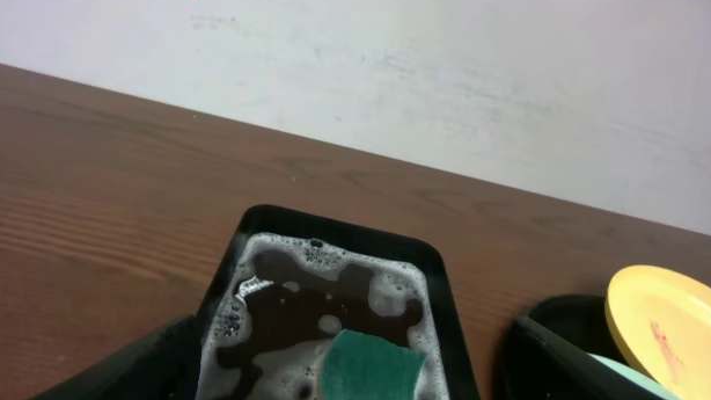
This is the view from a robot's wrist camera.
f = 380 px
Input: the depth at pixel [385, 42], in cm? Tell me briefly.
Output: Approximately 52.7 cm.
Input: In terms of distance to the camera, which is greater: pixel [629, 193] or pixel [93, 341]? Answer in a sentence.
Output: It would be pixel [629, 193].
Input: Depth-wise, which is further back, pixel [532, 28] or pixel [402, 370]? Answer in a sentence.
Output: Pixel [532, 28] is further away.
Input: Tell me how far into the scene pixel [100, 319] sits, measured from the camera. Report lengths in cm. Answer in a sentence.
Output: That's 25.2 cm.
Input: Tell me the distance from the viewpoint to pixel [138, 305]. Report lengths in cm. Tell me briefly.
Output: Close to 26.9 cm.
